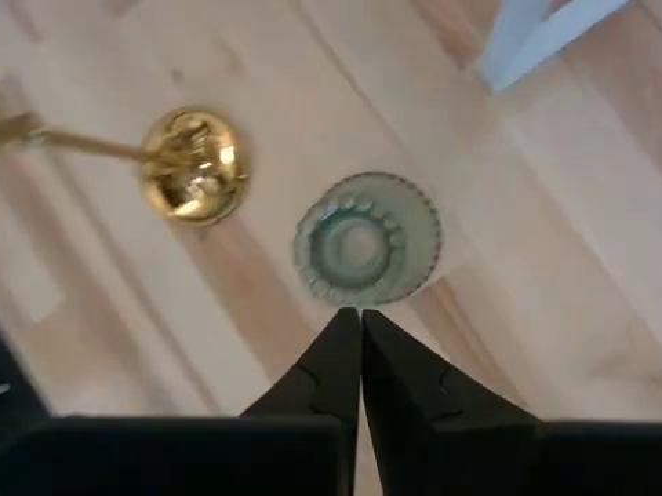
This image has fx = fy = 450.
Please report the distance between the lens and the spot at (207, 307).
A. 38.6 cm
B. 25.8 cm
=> B
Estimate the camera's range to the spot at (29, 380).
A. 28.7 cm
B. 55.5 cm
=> A
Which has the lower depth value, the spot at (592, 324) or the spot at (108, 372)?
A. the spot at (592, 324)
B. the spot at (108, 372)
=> A
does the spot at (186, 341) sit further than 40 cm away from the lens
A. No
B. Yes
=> A
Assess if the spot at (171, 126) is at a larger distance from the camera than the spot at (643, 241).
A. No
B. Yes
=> B
